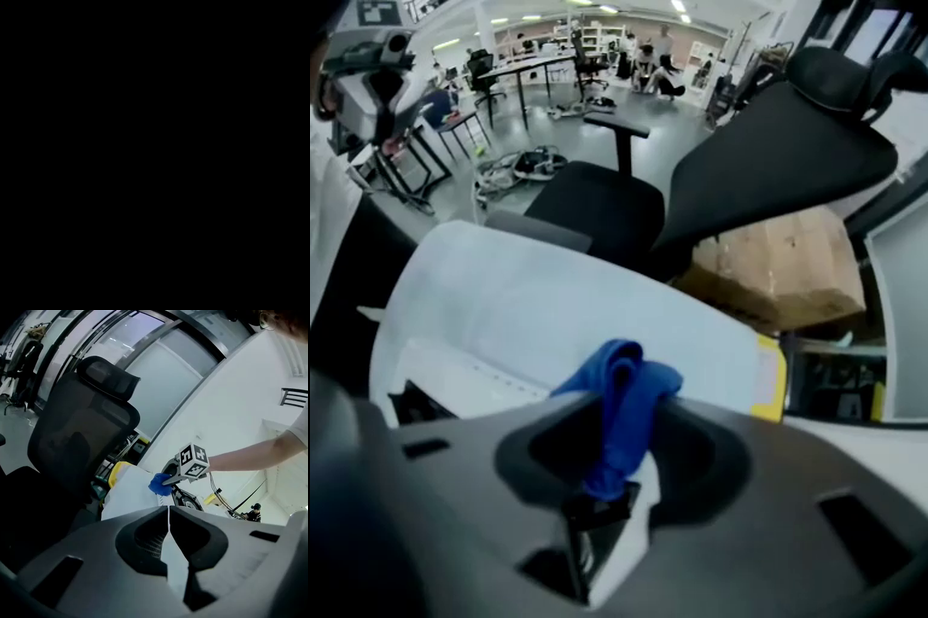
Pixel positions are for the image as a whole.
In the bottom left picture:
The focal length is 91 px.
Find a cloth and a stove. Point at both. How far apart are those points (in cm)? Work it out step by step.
Cloth: at (157, 485), depth ~ 35.4 cm
Stove: at (183, 499), depth ~ 38.6 cm
Gap across the image ~ 13.3 cm
Depth gap = 38.6 - 35.4 = 3.2 cm
Total distance = sqrt(gap across the image**2 + depth gap**2) = sqrt(13.3**2 + 3.2**2) = 13.7 cm
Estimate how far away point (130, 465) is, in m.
0.49
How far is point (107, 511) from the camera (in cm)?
21.7
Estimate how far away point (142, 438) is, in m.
1.82
